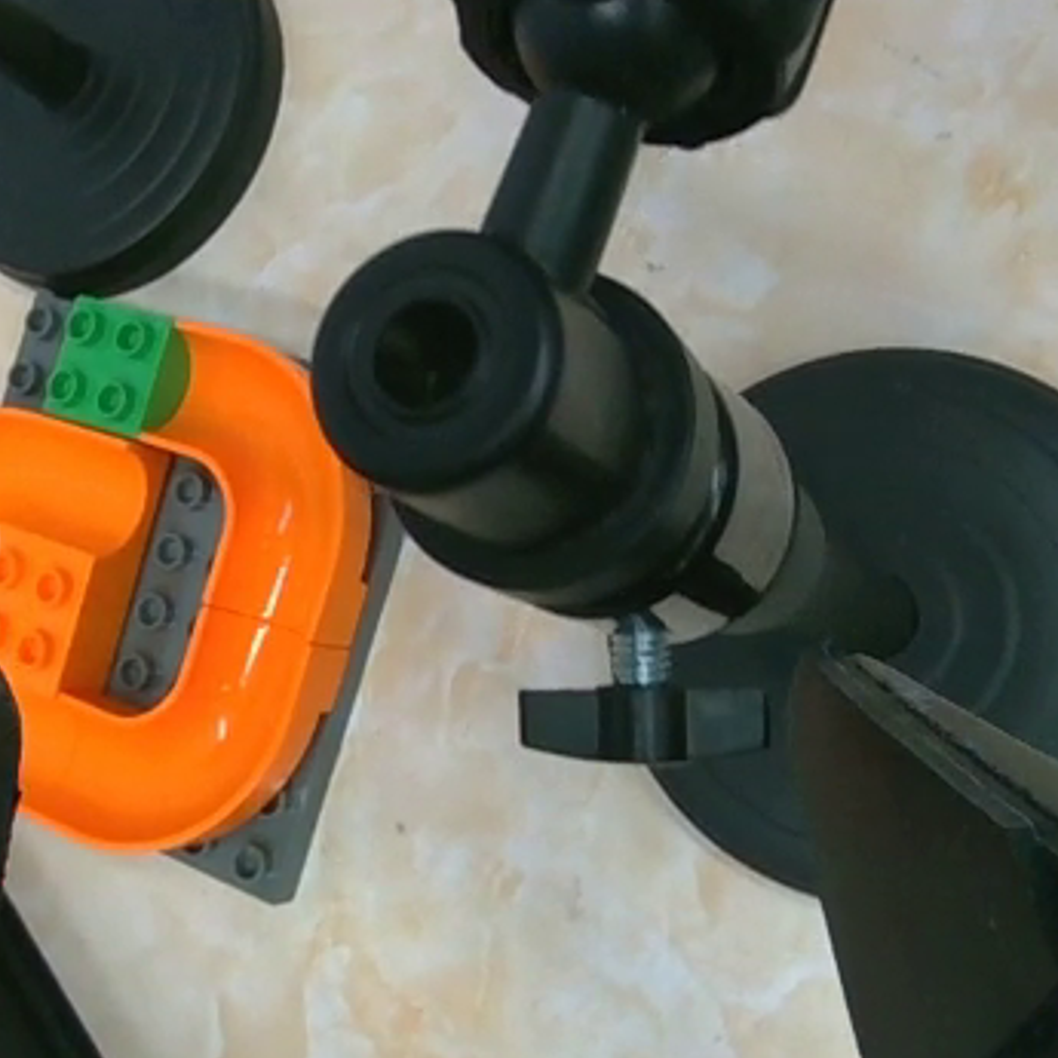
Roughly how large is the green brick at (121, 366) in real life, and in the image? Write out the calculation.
True span ~ 2.9 cm
Opposite edges: (105, 427), (137, 312)
Span in pixels = sqrt((137 - 105)**2 + (427 - 312)**2) = 119 px
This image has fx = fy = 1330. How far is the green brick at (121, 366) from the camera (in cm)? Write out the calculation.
Depth = focal length * true span / span in pixels = 1330 * 2.9 / 119 = 32.4 cm
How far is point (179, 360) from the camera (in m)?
0.329
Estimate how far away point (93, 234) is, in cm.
35.7
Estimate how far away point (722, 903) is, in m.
0.279
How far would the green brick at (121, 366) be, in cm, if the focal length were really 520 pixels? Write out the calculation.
Depth = focal length * true span / span in pixels = 520 * 2.9 / 119 = 12.7 cm
